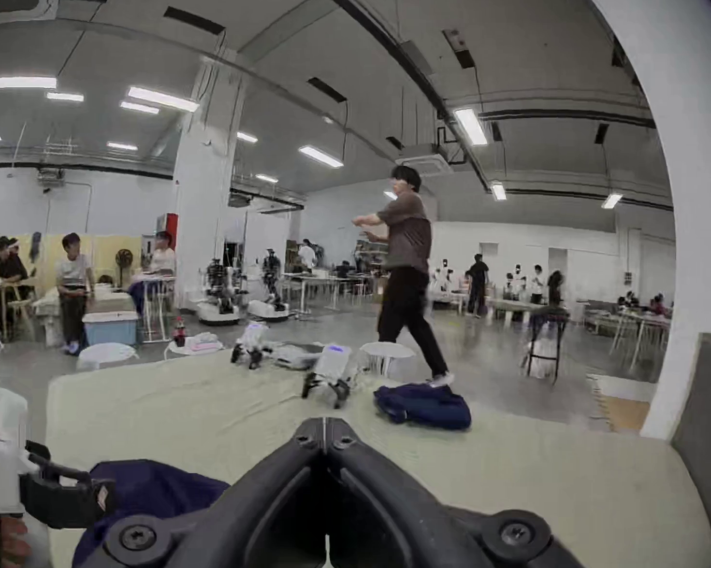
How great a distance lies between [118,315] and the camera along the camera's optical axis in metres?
2.08

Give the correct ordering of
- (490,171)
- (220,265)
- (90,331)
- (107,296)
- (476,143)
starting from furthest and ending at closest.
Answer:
(490,171), (476,143), (220,265), (107,296), (90,331)

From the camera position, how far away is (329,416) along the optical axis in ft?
2.43

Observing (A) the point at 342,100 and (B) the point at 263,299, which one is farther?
(A) the point at 342,100

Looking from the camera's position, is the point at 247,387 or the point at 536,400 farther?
the point at 536,400

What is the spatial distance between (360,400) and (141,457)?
0.68 metres

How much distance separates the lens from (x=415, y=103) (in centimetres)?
601.3

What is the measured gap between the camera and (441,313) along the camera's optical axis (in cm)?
714.0

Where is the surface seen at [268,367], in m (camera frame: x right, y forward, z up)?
(-0.367, 1.098, -0.356)

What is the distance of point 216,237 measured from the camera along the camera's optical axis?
429.6cm

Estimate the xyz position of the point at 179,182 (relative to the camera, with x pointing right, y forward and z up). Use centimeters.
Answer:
(-300.6, 391.8, 183.7)

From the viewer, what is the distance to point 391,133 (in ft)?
25.30

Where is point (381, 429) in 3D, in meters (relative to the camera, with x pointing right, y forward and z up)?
(0.079, 0.692, -0.401)

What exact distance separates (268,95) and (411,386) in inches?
296.67

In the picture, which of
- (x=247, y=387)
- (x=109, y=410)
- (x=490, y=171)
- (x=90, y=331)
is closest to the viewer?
(x=109, y=410)

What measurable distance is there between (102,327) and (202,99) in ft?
13.96

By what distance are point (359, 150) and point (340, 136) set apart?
3.545 feet

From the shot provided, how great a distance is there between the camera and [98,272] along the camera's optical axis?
337.5 cm

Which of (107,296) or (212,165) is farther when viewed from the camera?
(212,165)

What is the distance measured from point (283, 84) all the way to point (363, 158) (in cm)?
449.8

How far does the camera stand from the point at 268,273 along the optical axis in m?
4.26

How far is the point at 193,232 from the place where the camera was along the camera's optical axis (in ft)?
13.18

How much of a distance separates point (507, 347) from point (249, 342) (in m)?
3.96
